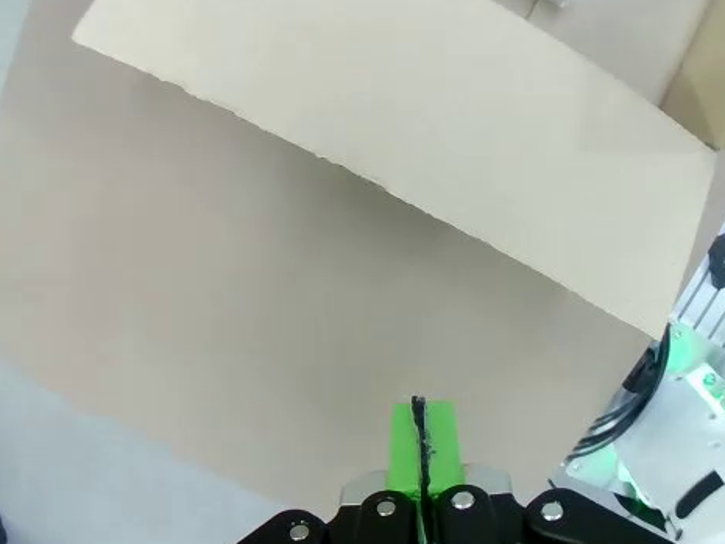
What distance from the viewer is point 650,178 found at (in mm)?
282

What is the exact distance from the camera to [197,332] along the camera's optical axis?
0.464 metres

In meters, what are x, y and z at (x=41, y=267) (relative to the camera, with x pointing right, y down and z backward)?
(-0.288, -0.004, -0.451)

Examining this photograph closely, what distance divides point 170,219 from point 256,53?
217 millimetres

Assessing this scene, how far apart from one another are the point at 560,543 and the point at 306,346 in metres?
0.383

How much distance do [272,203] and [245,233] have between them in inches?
1.28

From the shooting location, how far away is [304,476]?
51.2cm

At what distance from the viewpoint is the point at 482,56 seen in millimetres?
269

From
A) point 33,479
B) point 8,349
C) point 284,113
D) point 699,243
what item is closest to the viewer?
point 284,113

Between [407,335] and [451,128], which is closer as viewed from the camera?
[451,128]

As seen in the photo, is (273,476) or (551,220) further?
(273,476)

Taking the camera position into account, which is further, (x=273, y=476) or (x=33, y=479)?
(x=33, y=479)

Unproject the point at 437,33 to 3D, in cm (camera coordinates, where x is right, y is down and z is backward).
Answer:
(3.8, -12.0, -26.6)

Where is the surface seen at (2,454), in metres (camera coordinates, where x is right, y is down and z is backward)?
(-1.303, 0.658, -1.676)

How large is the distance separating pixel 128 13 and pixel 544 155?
8.65 inches

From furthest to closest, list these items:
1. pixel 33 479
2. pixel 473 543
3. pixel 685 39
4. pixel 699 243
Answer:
pixel 33 479 > pixel 699 243 > pixel 685 39 > pixel 473 543

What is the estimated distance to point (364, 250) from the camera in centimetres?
43.4

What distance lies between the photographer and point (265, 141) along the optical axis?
0.408 meters

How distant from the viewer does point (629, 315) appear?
0.275 metres

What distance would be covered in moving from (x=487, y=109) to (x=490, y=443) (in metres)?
0.330

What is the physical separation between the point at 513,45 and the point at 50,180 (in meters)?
0.377

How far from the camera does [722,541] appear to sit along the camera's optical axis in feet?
1.323

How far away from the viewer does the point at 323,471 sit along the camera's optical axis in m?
0.509
